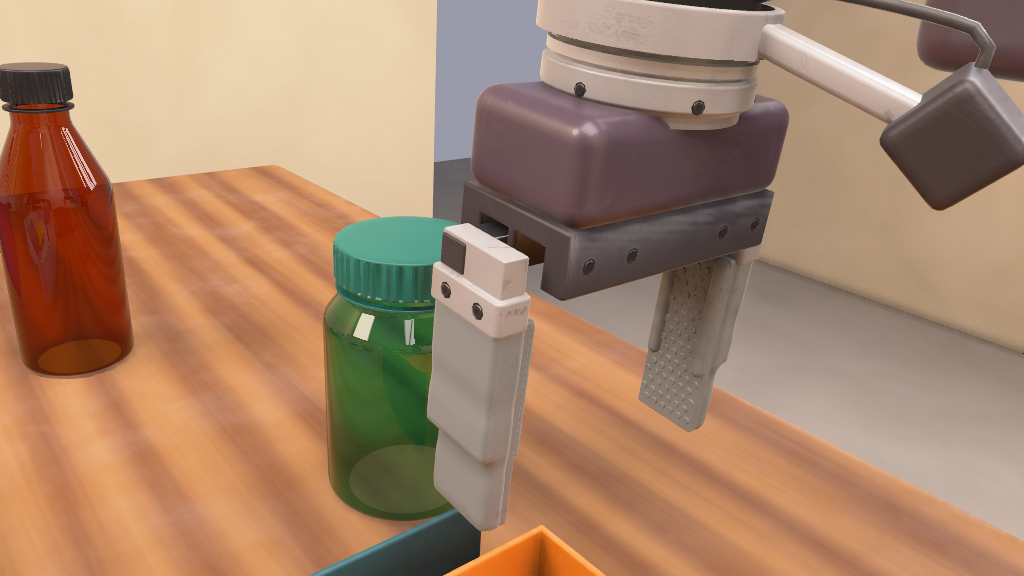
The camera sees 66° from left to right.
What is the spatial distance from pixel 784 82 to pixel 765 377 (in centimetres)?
125.7

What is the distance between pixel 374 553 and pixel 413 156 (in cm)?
176.0

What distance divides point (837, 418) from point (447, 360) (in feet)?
6.722

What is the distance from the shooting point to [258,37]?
1.638 m

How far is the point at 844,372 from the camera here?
2.314 metres

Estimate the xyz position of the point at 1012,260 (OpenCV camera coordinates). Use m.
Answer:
(1.558, -0.086, 2.476)

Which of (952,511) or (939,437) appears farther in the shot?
(939,437)

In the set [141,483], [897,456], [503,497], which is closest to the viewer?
[503,497]

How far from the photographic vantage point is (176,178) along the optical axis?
0.905m

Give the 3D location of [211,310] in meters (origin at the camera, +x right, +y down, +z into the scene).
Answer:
(-0.222, 0.017, 0.587)

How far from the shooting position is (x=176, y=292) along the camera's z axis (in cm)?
61.4

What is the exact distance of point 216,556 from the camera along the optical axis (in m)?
0.353

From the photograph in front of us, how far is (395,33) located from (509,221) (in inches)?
68.07

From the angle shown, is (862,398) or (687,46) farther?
(862,398)

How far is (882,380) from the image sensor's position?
228.1 cm

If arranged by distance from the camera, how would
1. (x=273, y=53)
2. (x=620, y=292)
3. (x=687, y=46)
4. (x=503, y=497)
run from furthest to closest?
1. (x=620, y=292)
2. (x=273, y=53)
3. (x=503, y=497)
4. (x=687, y=46)

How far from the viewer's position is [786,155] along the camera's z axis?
2.995m

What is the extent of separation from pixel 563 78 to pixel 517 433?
0.348ft

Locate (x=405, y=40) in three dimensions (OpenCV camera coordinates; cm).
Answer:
(-24.9, -57.9, 186.0)

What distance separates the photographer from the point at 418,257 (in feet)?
1.120

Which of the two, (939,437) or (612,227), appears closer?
(612,227)

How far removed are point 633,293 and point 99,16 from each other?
1.852 m

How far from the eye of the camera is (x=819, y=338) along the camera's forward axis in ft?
8.277
